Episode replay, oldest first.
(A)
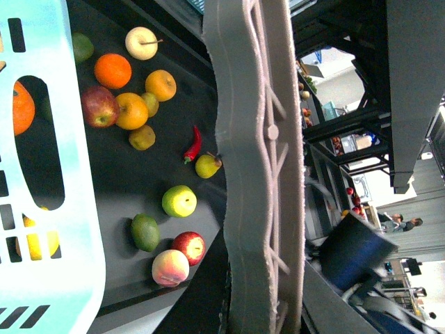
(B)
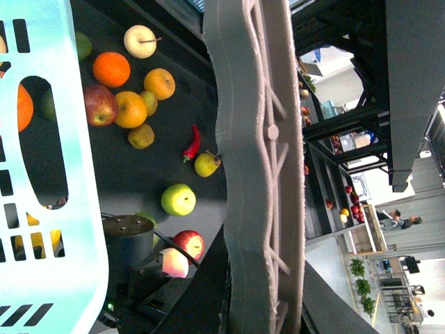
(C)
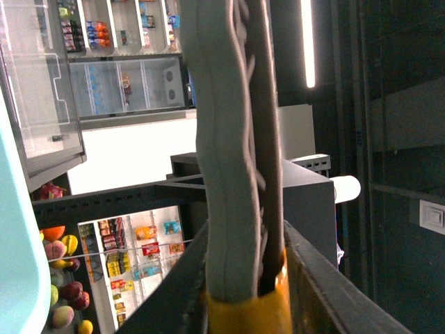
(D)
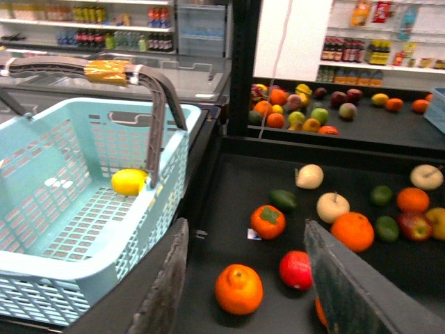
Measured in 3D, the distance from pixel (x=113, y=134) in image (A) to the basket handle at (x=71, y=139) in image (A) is 408 millimeters.
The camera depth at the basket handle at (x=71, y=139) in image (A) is 202 millimeters.
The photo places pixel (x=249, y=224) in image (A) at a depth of 62 millimeters.
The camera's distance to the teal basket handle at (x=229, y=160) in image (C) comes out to 64 millimeters.
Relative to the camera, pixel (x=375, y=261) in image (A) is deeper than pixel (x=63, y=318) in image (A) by 70 millimeters.
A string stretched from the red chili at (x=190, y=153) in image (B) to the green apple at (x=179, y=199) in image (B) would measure 176 millimeters.
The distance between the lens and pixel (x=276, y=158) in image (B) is 67 millimeters.
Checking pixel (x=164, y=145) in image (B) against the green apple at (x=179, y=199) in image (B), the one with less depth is the green apple at (x=179, y=199) in image (B).
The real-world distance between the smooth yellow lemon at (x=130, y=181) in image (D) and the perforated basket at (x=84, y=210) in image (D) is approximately 111 millimeters.
